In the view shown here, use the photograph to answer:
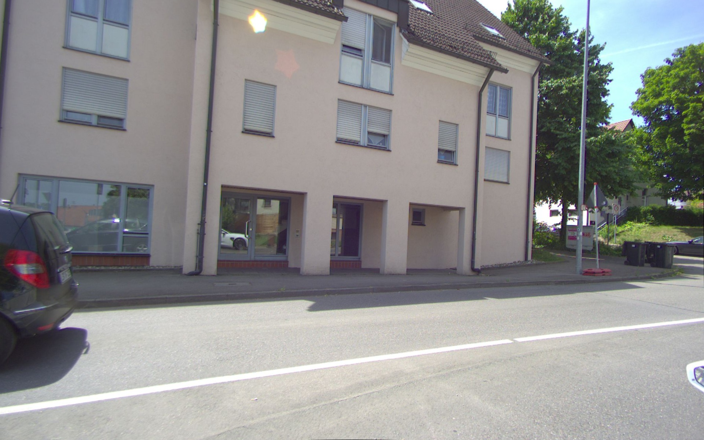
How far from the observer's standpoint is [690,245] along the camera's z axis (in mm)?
25295

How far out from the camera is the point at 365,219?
12.8 meters

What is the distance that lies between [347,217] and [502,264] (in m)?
6.90

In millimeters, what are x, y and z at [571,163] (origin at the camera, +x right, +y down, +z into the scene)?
(10606, -2778, 17621)

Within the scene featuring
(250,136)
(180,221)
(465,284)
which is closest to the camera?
(465,284)

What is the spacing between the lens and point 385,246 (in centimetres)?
1120

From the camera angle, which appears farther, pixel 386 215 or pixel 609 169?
pixel 609 169

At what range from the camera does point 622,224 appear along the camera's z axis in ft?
110

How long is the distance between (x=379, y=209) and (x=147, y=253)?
24.3 feet

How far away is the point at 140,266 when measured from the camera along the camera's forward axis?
9.41 m

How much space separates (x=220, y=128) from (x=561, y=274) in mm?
10407

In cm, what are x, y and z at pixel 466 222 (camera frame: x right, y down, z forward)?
(387, -3, 1253)

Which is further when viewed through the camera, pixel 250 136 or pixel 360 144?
pixel 360 144

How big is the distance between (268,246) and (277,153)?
20.0 feet

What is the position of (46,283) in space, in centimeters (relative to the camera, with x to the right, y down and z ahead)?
(-304, 58, 355)

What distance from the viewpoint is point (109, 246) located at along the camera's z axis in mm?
9787

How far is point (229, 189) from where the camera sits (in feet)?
36.0

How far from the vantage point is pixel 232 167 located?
9302mm

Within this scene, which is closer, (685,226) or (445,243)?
(445,243)

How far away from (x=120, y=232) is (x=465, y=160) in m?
10.8

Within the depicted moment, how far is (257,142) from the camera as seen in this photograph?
9547 mm

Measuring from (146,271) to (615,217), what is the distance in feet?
136

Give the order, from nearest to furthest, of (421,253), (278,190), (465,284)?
(465,284)
(278,190)
(421,253)
